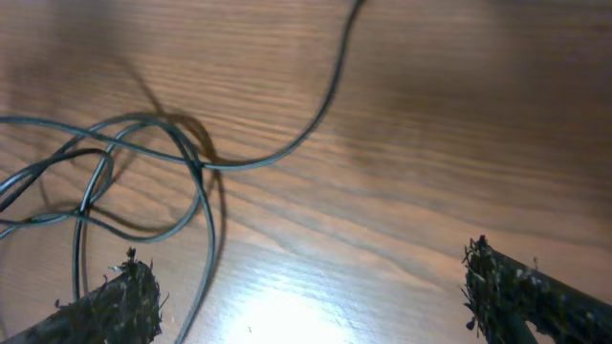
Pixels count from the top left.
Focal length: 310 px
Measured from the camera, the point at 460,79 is 20.8 cm away.
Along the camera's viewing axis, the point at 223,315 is 23.2 cm out.
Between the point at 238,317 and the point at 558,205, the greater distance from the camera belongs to the point at 238,317.
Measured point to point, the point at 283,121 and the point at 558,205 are 18.7 cm apart.
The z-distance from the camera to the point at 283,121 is 23.4 cm.
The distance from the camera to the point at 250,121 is 24.0 cm.
